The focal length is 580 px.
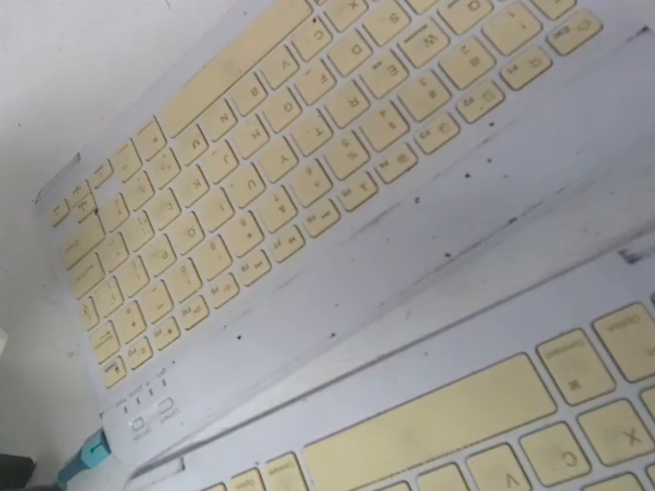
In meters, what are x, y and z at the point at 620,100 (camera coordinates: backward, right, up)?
(-0.221, 0.090, 0.044)

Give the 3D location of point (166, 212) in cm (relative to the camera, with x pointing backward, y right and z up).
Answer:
(-26.8, -7.7, 1.5)

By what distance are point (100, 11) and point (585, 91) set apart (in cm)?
24.5

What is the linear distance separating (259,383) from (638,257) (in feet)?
0.433

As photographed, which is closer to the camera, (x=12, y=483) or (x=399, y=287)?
(x=399, y=287)

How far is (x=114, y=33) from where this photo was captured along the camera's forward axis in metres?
0.306

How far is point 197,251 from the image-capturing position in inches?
10.18

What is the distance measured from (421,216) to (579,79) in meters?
0.065

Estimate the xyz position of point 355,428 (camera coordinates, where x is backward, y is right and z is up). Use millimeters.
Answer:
(-223, 8, -63)

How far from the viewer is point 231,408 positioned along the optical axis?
24.0cm

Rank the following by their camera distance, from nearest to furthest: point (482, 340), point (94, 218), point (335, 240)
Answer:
point (482, 340) < point (335, 240) < point (94, 218)

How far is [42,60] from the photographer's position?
32.3cm

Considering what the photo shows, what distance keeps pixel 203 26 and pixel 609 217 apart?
189 millimetres

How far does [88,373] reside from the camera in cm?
26.8

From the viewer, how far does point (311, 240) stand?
0.800 feet

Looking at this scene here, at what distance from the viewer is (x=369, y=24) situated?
0.252 meters

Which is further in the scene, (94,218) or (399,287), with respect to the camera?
(94,218)

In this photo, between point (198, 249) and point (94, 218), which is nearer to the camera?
point (198, 249)

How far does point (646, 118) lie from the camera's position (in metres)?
0.217

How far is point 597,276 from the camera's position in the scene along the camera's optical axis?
21.1 cm

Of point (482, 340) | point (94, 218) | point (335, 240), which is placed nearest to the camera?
point (482, 340)

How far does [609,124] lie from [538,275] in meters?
0.051

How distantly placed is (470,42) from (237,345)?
142 millimetres
